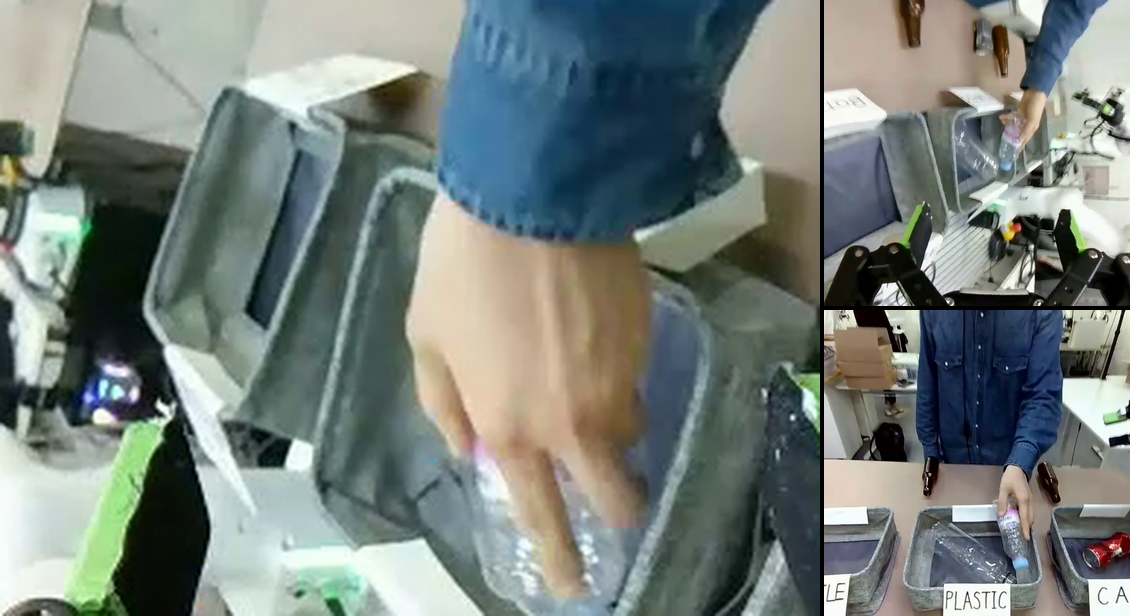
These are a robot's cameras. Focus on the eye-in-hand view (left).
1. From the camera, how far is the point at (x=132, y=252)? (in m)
approx. 2.127 meters
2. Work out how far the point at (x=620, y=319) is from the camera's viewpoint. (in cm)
approx. 36.1 centimeters
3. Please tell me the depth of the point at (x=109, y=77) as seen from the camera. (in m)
approx. 2.349 meters
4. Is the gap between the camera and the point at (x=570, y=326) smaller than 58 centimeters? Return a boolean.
true
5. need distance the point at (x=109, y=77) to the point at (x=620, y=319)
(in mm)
approx. 2194 millimeters
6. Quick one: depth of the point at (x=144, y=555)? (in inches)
approx. 4.9 inches
